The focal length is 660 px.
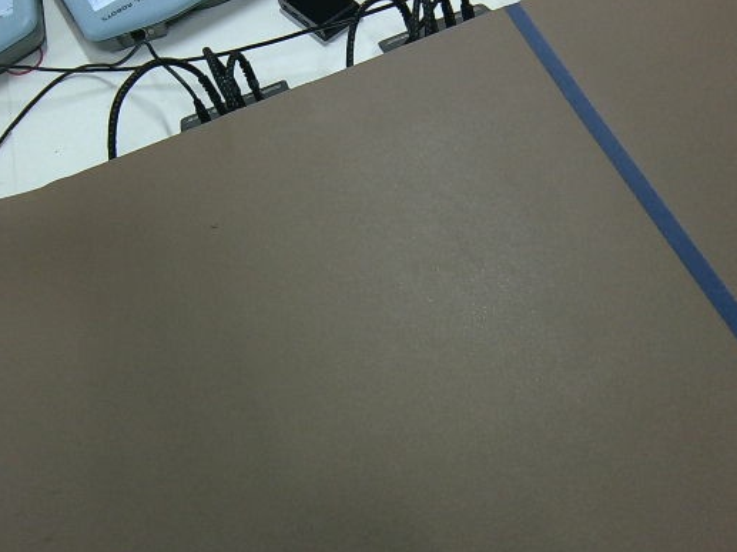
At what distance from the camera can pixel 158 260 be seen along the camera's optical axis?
0.366m

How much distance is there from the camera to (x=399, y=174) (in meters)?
0.367

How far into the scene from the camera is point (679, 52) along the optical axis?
1.238 feet

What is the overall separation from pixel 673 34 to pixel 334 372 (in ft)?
0.905

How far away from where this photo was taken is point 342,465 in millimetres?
290

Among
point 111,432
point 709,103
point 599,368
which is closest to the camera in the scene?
point 599,368

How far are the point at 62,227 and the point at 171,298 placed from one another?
95 mm

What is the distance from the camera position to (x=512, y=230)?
0.337 meters

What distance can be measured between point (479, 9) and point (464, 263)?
0.303m

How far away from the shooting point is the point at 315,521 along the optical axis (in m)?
0.280

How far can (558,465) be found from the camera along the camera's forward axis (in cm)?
27.5

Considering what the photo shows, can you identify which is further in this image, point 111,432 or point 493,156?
point 493,156

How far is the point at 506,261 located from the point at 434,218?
4.6 cm

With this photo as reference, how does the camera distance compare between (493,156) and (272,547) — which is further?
(493,156)

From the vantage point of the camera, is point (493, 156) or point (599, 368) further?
point (493, 156)

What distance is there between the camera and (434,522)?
27.1 cm

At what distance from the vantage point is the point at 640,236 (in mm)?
323

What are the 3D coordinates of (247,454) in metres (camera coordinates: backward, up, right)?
(-0.300, -0.082, -0.056)

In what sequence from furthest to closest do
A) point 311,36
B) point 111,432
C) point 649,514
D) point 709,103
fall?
point 311,36 > point 709,103 > point 111,432 > point 649,514

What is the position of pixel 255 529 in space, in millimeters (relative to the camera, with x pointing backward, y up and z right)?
(-282, -110, -49)

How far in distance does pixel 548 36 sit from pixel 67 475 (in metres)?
0.358

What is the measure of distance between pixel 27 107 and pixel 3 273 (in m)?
0.297

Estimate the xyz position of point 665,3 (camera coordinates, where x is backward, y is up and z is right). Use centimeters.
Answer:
(-39.8, 16.2, 17.7)
